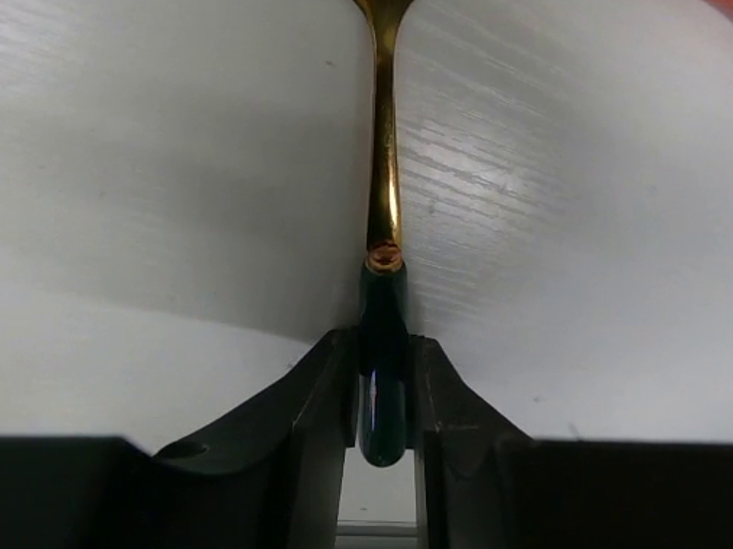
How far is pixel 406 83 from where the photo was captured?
0.107 metres

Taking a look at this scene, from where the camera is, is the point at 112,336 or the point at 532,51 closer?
the point at 532,51

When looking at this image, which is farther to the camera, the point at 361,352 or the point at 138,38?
the point at 361,352

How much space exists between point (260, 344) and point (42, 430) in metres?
0.067

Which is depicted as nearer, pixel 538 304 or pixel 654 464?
pixel 654 464

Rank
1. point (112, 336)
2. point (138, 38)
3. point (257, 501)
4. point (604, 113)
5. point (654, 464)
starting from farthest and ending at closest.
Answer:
point (112, 336)
point (604, 113)
point (138, 38)
point (257, 501)
point (654, 464)

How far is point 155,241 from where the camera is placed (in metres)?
0.122

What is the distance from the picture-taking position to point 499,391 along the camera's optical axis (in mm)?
178

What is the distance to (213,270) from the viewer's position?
0.130 m

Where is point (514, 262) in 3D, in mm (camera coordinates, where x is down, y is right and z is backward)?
(-3, 37, -141)

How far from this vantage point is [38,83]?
9.8cm

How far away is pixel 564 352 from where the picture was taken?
0.169m

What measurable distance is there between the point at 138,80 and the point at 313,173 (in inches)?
1.38

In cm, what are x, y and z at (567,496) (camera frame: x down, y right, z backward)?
(1.3, 1.1, -3.1)

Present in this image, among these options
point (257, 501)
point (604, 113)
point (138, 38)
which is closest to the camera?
point (257, 501)

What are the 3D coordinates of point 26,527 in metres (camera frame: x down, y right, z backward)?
(0.015, -0.020, -0.034)

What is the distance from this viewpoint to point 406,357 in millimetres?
142

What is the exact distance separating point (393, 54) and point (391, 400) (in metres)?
0.085

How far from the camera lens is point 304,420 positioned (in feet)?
0.308

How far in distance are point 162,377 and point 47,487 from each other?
4.77 inches

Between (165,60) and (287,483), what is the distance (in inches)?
2.83

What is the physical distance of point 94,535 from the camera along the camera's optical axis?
1.58 inches

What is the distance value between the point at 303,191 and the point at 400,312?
0.038 m
